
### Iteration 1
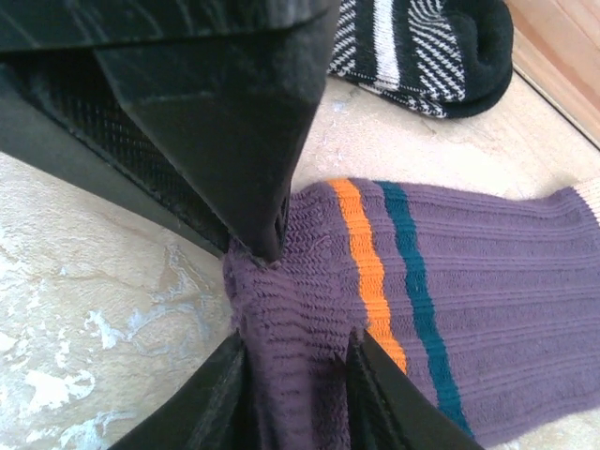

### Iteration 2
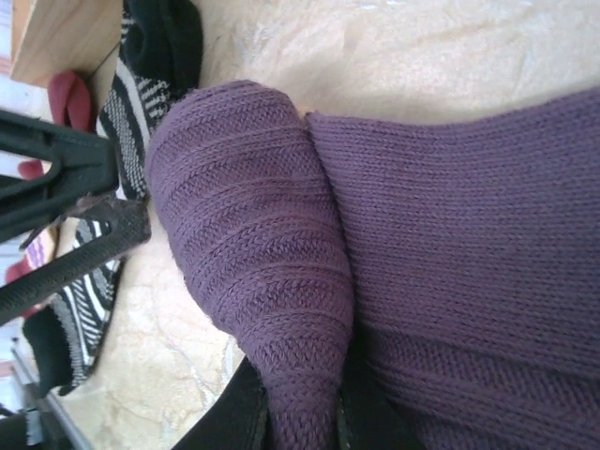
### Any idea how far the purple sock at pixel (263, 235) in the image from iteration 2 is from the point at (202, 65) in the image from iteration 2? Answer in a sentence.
A straight line from the purple sock at pixel (263, 235) in the image from iteration 2 to the point at (202, 65) in the image from iteration 2 would be 12.1cm long.

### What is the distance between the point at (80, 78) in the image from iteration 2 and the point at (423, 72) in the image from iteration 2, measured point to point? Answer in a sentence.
From the point at (80, 78) in the image from iteration 2 to the point at (423, 72) in the image from iteration 2 it is 29.4cm.

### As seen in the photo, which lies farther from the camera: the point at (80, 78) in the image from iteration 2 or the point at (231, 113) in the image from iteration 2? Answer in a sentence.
From the camera's viewpoint, the farther of the point at (80, 78) in the image from iteration 2 and the point at (231, 113) in the image from iteration 2 is the point at (80, 78) in the image from iteration 2.

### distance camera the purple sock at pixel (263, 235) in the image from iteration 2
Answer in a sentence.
The estimated depth of the purple sock at pixel (263, 235) in the image from iteration 2 from the camera is 8.0cm.

